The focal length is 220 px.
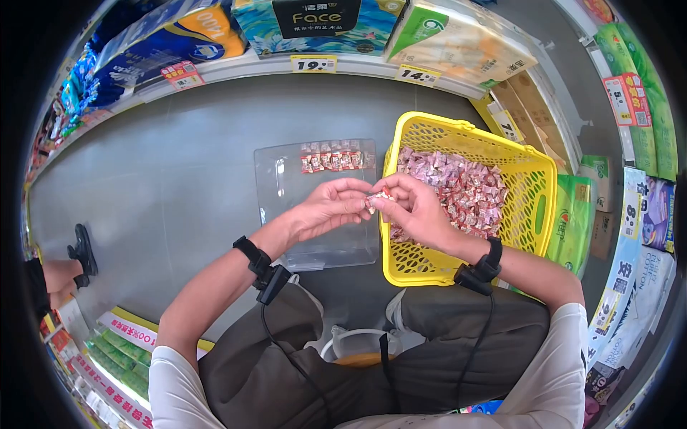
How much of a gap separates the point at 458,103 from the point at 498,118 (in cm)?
14.5

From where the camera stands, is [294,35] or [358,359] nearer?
[294,35]

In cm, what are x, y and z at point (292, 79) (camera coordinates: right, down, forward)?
(-16.4, -37.3, 46.7)

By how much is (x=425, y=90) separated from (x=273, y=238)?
1.887 ft

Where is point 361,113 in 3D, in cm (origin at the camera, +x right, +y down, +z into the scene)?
(1.6, -31.0, 56.8)

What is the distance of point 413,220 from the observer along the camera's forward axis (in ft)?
0.956

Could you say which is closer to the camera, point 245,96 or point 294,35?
point 294,35

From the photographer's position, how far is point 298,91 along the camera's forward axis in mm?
492

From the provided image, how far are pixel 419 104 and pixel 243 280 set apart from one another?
2.014 feet

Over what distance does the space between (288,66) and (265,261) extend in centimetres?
41.5

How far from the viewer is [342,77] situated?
49.0cm

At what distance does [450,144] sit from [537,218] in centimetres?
32.5

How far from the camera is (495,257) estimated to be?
265 mm

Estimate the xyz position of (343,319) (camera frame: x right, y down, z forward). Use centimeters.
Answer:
(-4.0, 31.0, 66.1)

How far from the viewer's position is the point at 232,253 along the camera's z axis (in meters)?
0.269

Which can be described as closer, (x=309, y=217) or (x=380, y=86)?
(x=309, y=217)

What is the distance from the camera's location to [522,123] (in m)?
0.405

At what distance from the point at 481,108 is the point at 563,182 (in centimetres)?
32.2

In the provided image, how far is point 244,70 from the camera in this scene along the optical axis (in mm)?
376

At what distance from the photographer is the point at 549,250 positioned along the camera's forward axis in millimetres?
412

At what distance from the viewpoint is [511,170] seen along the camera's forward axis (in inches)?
20.56
